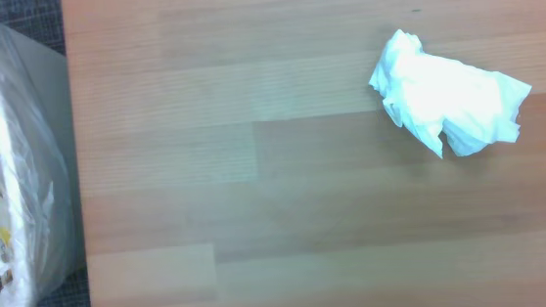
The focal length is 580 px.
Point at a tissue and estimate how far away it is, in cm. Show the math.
Location: (449, 109)
Opposite edges: (373, 73), (518, 135)
Size in the image = sqrt((518 - 373)**2 + (135 - 73)**2) = 158 px
Physical size ~ 10.4 cm
Distance from the camera = focal length * physical size / size in the image = 580 * 10.4 / 158 = 38.2 cm
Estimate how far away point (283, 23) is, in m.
0.412
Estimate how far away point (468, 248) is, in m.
0.415
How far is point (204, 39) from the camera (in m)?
0.412
